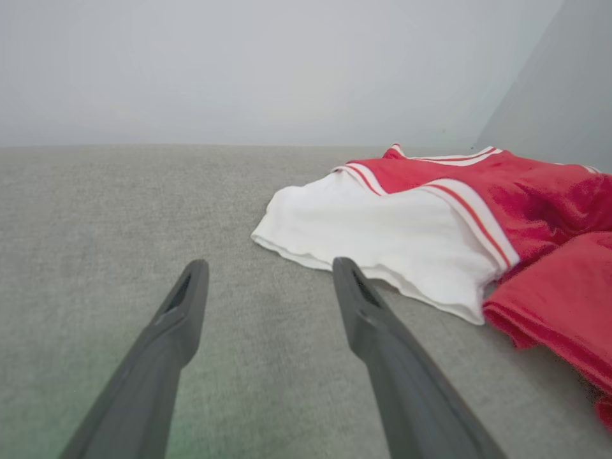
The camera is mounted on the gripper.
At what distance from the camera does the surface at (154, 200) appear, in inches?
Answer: Close to 8.2 inches.
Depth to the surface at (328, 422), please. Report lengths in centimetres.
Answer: It's roughly 13.3 centimetres from the lens.
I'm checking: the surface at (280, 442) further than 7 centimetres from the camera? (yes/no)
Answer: Yes
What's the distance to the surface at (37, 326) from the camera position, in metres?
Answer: Close to 0.130 metres.
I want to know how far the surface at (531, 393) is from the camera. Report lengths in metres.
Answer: Roughly 0.167 metres from the viewpoint.
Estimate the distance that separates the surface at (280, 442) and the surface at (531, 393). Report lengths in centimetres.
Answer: I get 13.1 centimetres.
